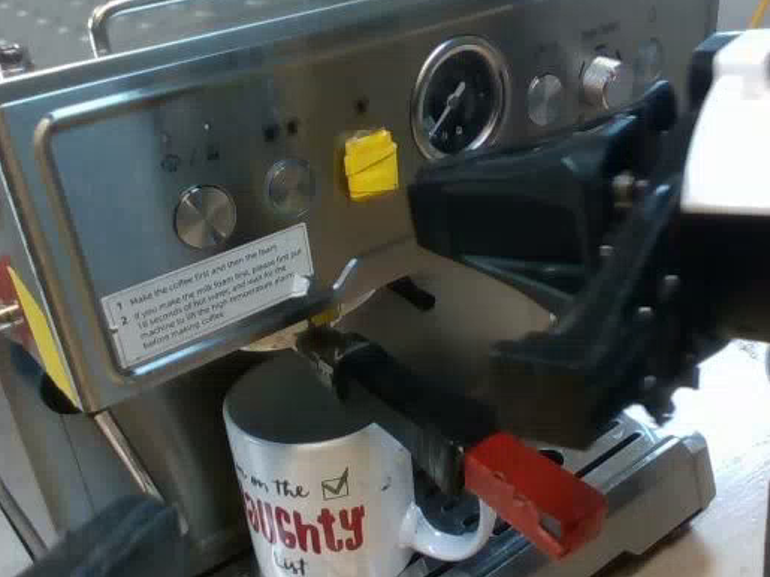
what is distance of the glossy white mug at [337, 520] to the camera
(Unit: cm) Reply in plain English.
The glossy white mug at [337, 520] is at a depth of 41.1 cm.
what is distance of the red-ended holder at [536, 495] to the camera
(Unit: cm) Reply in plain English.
The red-ended holder at [536, 495] is at a depth of 28.6 cm.
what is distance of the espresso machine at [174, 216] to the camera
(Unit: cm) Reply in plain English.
The espresso machine at [174, 216] is at a depth of 27.0 cm.
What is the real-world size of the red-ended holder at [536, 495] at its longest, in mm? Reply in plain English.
The actual length of the red-ended holder at [536, 495] is close to 49 mm.
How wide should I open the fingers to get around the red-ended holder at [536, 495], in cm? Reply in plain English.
In reality, the red-ended holder at [536, 495] is 2.5 cm wide.
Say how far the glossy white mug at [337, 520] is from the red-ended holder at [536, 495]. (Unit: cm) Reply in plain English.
A straight line from the glossy white mug at [337, 520] to the red-ended holder at [536, 495] would be 15.1 cm long.
